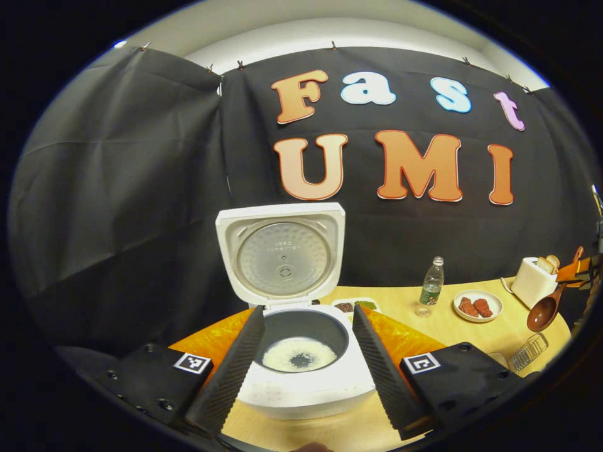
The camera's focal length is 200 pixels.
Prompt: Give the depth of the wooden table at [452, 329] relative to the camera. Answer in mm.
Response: 405 mm.

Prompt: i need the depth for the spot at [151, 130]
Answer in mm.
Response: 535 mm.

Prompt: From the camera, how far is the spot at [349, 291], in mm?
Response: 764 mm.

